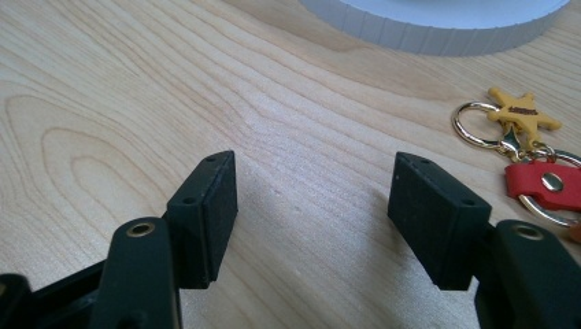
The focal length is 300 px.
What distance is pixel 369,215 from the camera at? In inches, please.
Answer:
4 inches.
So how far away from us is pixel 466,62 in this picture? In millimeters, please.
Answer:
144 millimeters.
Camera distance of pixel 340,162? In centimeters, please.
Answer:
12 centimeters.
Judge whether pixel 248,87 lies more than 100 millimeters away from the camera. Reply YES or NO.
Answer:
YES.
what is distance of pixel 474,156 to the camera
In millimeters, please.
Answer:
118 millimeters.
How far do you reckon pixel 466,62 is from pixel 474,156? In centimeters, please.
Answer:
5 centimeters.
